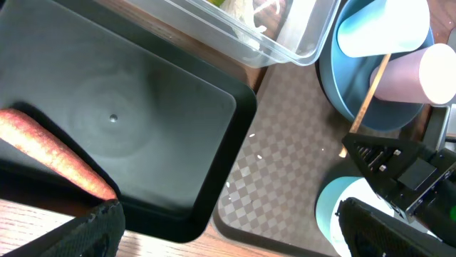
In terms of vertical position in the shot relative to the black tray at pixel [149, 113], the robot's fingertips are further down.
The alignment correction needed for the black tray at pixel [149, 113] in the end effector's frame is 3.5 in left and 1.1 in down.
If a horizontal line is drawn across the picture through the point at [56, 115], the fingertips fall below it.
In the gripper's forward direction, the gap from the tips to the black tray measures 6.8 in.
